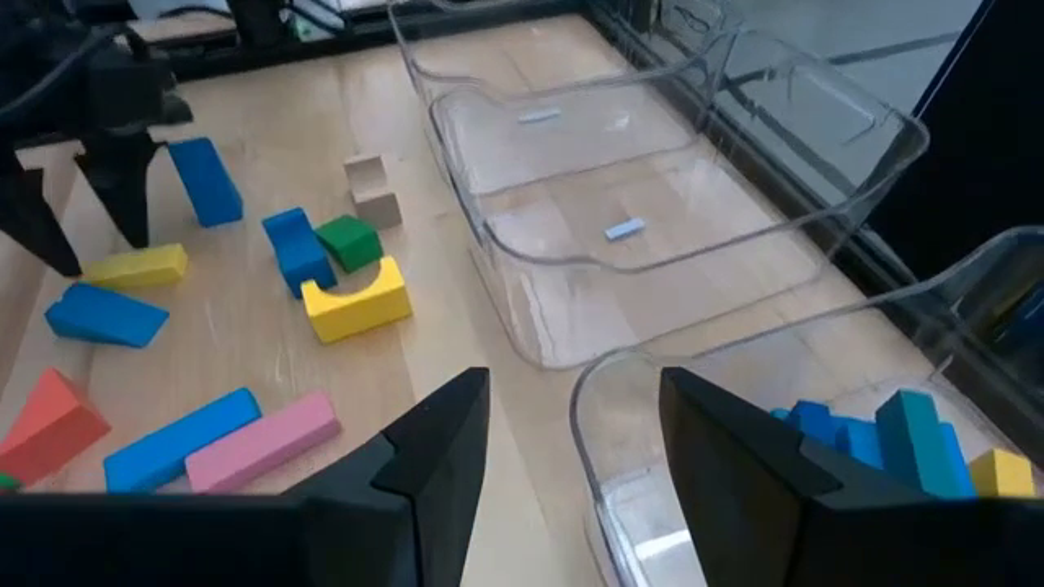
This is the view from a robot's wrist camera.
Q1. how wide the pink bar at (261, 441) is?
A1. 2.6 centimeters

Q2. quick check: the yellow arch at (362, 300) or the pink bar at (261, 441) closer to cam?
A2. the pink bar

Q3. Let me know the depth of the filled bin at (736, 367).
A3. 31.7 centimeters

